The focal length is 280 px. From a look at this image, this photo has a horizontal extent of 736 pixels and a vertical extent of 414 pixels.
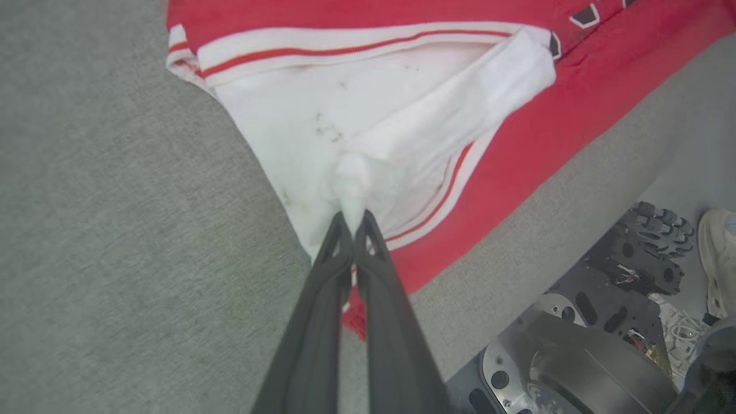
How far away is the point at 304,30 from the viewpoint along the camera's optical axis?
13.7 centimetres

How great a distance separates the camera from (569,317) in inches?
17.72

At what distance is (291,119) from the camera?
135 millimetres

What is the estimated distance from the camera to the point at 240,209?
140mm

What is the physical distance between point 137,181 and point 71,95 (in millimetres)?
53

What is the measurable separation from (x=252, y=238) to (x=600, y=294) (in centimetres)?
58.2

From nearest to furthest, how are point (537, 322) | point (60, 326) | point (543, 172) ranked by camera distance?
point (60, 326) < point (543, 172) < point (537, 322)

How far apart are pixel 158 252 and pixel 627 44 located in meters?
0.317

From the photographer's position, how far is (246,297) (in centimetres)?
14.0

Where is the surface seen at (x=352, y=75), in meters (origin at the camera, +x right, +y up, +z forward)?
(-0.008, 0.062, 0.142)

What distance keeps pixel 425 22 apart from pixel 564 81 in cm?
10.0

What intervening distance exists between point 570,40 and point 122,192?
274mm

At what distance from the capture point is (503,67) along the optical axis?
15.3 centimetres

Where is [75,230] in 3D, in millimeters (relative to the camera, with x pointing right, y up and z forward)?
(-137, -15, 124)

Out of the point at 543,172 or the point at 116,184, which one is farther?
the point at 543,172

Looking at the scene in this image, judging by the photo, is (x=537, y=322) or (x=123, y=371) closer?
(x=123, y=371)

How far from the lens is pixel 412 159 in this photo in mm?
142

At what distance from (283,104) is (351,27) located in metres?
0.054

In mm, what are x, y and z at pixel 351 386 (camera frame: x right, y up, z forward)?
(-10, -108, 158)

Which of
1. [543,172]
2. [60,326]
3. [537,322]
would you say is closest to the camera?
[60,326]

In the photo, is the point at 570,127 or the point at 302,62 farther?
the point at 570,127

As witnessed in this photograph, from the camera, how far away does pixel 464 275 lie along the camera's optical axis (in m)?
0.171

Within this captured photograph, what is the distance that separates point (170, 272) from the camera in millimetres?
132
